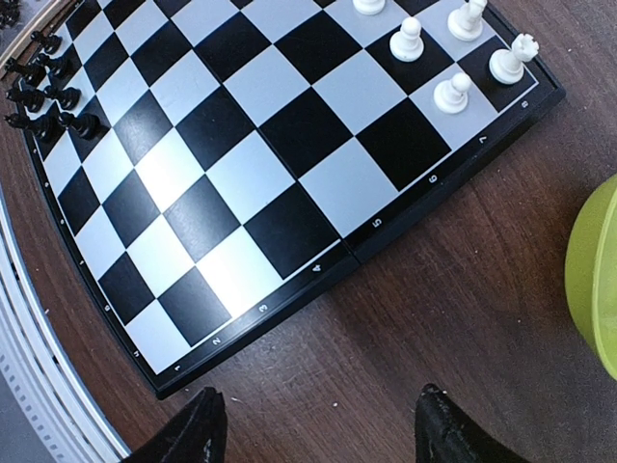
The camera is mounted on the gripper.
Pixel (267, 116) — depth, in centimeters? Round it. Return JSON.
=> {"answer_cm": 14}
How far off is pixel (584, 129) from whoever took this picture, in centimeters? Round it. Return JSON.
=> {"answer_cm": 14}
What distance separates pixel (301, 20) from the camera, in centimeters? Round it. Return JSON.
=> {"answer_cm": 14}
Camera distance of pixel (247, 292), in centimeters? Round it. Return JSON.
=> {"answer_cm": 15}
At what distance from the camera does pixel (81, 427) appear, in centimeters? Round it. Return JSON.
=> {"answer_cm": 19}
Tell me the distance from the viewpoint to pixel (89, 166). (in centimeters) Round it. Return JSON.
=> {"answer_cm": 16}
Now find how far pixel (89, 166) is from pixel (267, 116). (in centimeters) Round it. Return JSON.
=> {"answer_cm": 11}
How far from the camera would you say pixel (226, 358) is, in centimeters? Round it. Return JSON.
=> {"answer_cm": 15}
